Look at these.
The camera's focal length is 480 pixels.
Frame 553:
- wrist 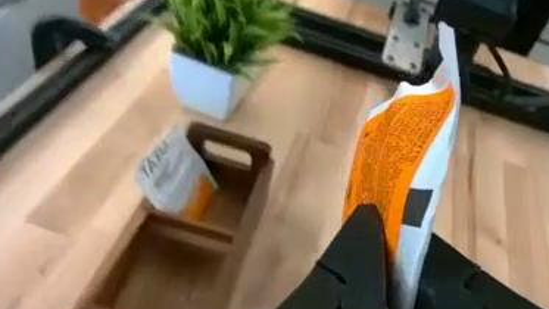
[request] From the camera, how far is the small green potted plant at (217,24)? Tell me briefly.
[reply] About 42.2 centimeters.
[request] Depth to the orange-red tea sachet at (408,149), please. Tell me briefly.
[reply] Depth: 9.5 centimeters.
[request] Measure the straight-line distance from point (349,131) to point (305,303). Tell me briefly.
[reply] It comes to 45.9 centimeters.
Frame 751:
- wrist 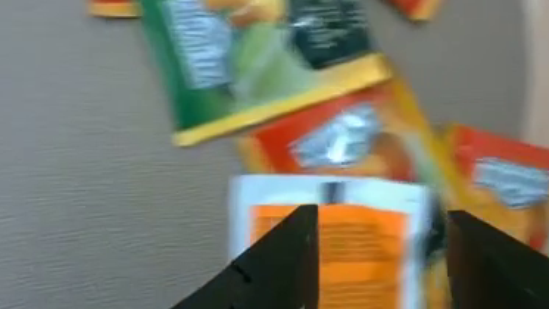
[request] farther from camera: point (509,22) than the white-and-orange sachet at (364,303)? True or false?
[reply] True.
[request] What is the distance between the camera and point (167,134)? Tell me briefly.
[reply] 16.8 centimeters or so.
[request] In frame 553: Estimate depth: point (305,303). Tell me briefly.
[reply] Approximately 6.5 centimeters.
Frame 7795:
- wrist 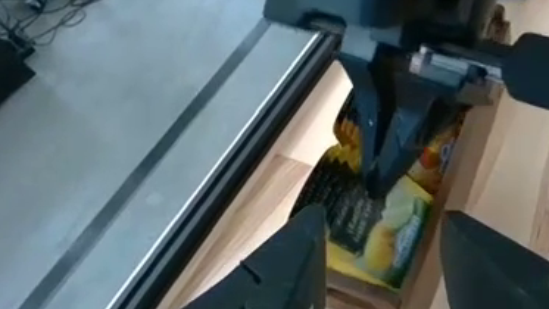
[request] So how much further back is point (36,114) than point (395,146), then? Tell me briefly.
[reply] Estimated 202.3 centimeters.
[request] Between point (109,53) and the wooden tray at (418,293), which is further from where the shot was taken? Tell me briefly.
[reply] Point (109,53), I'd say.
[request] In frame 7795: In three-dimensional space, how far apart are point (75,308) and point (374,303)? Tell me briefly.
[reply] That's roughly 145.9 centimeters.
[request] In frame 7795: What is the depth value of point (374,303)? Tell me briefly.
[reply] About 26.0 centimeters from the camera.
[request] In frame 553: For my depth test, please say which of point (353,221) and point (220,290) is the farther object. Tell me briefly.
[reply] Point (220,290) is more distant.
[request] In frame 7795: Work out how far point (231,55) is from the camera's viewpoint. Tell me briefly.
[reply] Its depth is about 198.9 centimeters.
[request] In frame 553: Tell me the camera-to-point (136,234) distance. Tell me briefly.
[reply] 34.5 centimeters or so.
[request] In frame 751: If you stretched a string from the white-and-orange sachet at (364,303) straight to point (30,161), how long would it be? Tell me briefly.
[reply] Close to 11.8 centimeters.
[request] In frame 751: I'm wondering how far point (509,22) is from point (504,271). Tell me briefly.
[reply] roughly 15.7 centimeters
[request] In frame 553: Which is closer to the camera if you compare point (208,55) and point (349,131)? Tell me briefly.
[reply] Point (208,55) sits closer.
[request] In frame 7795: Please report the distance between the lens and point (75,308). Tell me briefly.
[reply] Somewhere near 151.9 centimeters.
